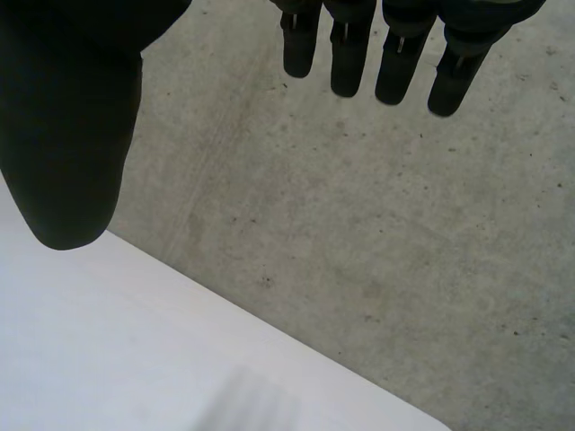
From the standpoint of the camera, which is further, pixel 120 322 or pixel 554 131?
pixel 554 131

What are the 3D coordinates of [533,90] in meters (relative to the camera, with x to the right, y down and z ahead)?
(0.416, -0.205, 0.586)

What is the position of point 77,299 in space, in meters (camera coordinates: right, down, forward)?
(-0.286, 0.121, 0.487)

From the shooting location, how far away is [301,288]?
26.92 inches

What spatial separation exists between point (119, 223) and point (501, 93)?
30.34 inches

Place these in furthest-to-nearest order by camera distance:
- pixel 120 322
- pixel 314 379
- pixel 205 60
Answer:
pixel 205 60 → pixel 314 379 → pixel 120 322

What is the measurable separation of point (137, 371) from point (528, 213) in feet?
2.12

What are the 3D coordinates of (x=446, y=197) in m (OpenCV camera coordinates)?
(0.285, -0.027, 0.623)

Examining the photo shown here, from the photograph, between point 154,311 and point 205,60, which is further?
point 205,60

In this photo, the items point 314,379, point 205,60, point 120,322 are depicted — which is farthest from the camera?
point 205,60

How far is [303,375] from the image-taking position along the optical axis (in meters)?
0.57

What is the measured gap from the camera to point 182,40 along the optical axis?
2.299 ft

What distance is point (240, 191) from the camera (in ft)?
2.29

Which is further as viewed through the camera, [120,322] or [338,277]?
[338,277]

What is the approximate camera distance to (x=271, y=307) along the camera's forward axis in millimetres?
698

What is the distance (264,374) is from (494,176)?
502mm

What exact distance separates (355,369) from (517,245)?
1.200 ft

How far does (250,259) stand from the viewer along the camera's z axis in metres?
0.70

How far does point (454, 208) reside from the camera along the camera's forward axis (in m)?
0.62

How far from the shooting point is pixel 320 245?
2.203 feet

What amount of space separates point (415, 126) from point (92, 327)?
1.940 ft

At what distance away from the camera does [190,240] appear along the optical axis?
2.374 feet

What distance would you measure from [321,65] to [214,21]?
9.13 inches
